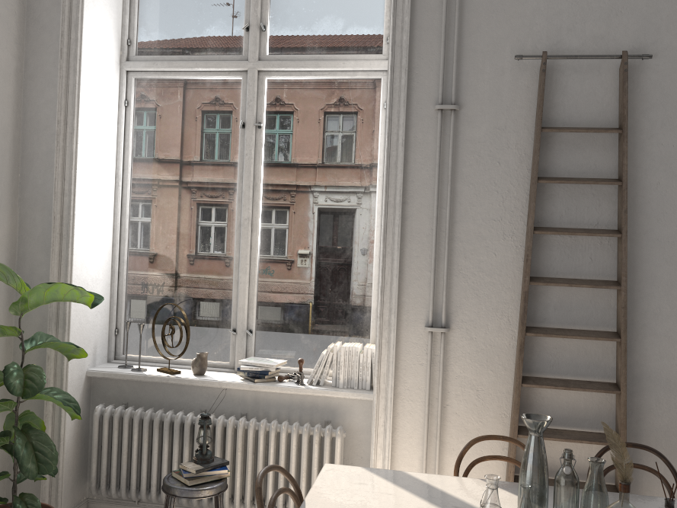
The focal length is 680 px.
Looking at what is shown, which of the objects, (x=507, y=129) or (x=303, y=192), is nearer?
(x=507, y=129)

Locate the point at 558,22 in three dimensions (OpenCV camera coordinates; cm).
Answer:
(113, -119, 346)

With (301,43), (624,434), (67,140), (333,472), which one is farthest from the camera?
(301,43)

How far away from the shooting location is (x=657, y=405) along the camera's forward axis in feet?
11.2

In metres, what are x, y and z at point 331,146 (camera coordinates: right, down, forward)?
(-0.04, -0.66, 4.17)

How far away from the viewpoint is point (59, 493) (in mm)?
3914

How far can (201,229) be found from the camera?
431cm

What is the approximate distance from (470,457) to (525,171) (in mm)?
1513

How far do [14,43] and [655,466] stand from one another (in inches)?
163

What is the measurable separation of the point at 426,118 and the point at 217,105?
145 centimetres

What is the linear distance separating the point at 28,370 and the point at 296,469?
1.54 meters

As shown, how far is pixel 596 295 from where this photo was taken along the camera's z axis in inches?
136

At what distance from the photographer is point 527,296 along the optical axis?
3.39 m

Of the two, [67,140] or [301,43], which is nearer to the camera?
[67,140]

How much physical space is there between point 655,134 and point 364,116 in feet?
5.34

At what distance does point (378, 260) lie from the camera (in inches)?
162

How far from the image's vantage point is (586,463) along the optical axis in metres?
3.46

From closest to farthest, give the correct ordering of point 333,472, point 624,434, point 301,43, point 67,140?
point 333,472 < point 624,434 < point 67,140 < point 301,43

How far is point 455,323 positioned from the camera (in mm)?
3556

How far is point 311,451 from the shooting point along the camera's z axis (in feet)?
13.0

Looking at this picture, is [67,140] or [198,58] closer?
[67,140]

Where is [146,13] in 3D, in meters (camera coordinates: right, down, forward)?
(-1.25, -1.57, 4.36)

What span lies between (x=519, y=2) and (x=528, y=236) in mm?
1217
